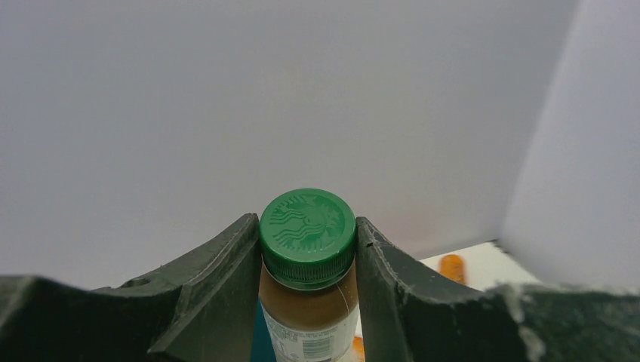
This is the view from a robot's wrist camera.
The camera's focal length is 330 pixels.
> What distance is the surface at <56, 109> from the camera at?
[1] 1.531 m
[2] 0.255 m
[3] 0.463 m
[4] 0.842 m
[3] 0.463 m
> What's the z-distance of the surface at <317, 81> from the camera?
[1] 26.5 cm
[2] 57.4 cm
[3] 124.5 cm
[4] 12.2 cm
[2] 57.4 cm
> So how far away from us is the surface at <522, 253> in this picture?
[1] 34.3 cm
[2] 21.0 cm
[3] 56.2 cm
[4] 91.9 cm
[4] 91.9 cm
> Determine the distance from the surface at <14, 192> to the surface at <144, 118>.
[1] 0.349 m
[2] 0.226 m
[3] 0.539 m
[2] 0.226 m
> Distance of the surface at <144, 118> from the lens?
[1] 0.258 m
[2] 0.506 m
[2] 0.506 m
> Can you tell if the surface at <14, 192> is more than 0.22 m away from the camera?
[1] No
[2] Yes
[2] Yes
